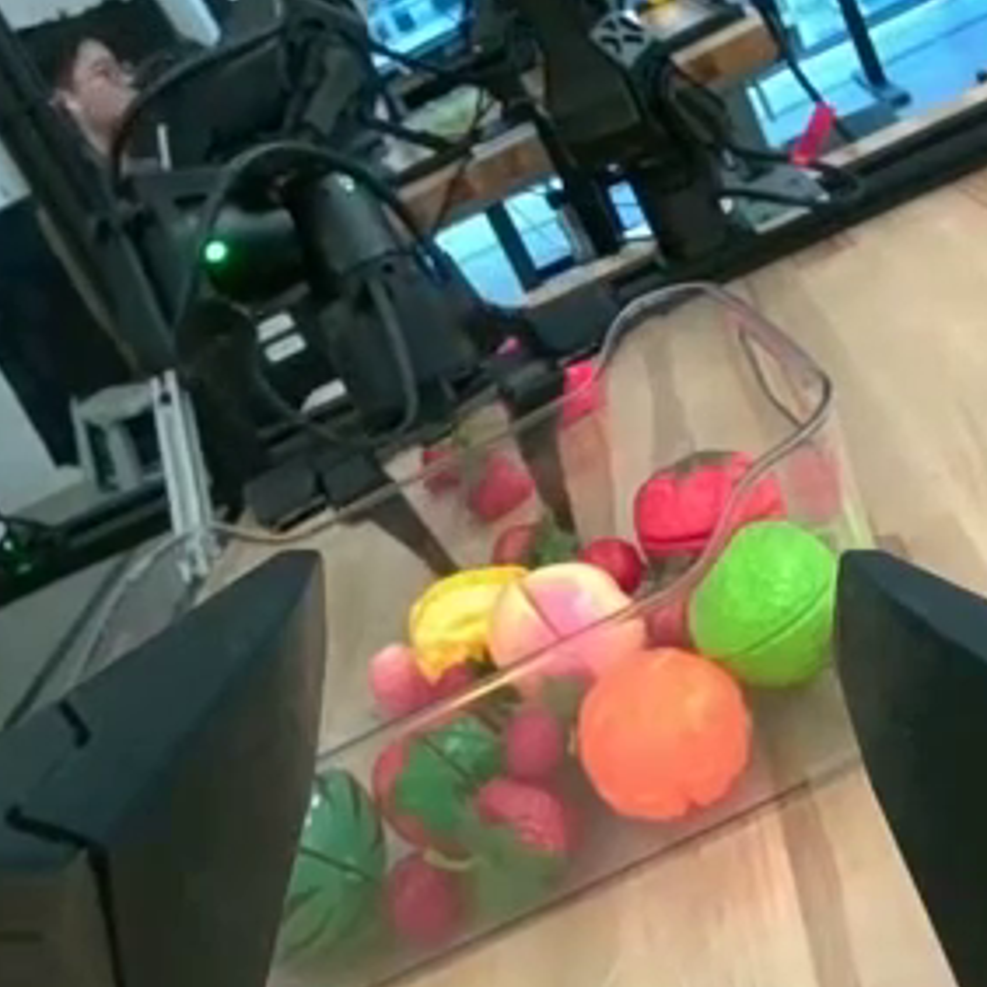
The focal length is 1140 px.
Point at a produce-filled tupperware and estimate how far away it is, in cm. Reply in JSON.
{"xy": [582, 701], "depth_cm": 30.7}
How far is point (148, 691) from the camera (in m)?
0.074
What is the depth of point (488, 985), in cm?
32.1
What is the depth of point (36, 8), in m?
3.868
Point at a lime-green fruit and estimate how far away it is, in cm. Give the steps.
Position in the image: (761, 624)
Opposite edges: (763, 523), (763, 684)
Span in the image = 684 - 523 = 161 px
Physical span ≈ 4.4 cm
Distance from the camera = focal length · physical span / span in the image = 1140 · 4.4 / 161 = 31.2 cm
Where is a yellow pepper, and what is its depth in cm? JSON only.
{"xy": [449, 617], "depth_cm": 37.2}
